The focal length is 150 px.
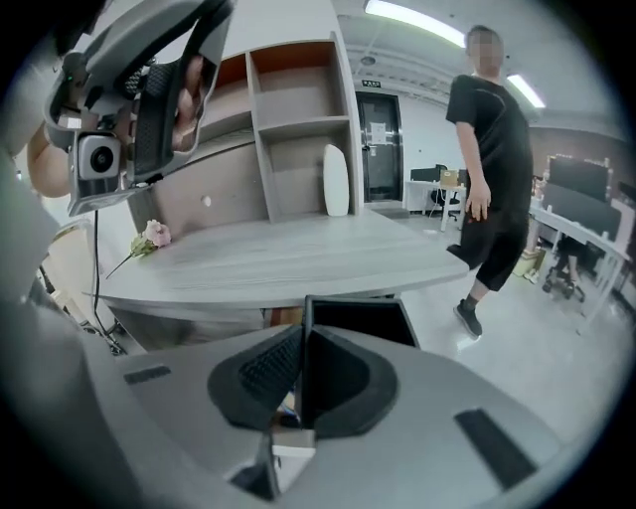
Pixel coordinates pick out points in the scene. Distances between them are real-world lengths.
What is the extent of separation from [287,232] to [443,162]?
13.468ft

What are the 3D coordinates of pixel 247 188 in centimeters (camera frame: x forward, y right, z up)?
(51.5, -25.6, 24.3)

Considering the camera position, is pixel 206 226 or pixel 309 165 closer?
pixel 309 165

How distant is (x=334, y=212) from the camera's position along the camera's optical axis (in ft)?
1.49

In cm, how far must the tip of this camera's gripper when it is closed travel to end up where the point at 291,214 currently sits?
49.9

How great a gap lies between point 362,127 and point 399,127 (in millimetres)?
800

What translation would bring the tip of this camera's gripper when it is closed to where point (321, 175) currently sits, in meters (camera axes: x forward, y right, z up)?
(0.399, 0.028, 0.330)

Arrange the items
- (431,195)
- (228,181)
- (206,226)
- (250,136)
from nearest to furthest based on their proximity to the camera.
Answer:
(250,136) → (228,181) → (206,226) → (431,195)

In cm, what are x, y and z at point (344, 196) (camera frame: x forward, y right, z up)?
(43.4, 8.7, 17.0)

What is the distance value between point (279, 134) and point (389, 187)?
3.30 metres

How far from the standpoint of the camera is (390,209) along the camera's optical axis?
3.12m

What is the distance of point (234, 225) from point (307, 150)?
0.38m

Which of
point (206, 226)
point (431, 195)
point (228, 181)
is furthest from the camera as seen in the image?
point (431, 195)

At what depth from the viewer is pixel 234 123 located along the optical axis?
366 mm

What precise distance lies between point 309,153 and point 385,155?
3104 millimetres

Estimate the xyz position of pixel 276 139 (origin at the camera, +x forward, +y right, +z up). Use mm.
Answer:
(419, -128, 373)

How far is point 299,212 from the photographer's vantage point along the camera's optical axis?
569 mm

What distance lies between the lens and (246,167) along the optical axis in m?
0.48

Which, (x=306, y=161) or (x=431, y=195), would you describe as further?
(x=431, y=195)

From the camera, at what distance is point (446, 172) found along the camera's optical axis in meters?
1.61

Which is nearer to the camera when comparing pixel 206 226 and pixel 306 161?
pixel 306 161

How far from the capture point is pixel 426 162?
8.240ft

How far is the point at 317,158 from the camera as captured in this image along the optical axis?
0.48 meters

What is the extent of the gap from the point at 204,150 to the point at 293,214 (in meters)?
0.43

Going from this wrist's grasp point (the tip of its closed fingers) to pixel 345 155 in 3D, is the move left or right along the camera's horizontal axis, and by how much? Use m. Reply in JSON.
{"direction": "right", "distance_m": 0.102}

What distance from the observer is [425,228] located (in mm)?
2350
